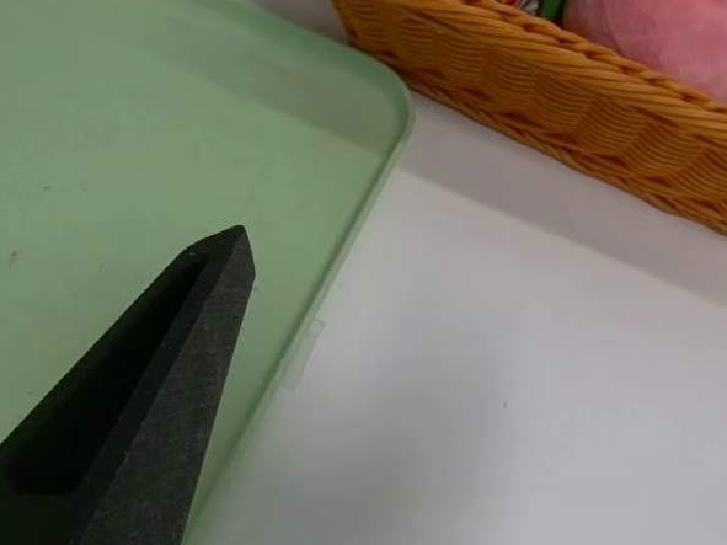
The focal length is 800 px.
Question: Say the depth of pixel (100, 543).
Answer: about 7.3cm

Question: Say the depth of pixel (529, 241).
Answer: about 34.4cm

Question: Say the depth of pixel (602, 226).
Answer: about 35.4cm

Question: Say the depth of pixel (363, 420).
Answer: about 29.5cm

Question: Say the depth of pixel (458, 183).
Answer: about 35.5cm

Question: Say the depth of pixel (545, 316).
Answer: about 32.6cm

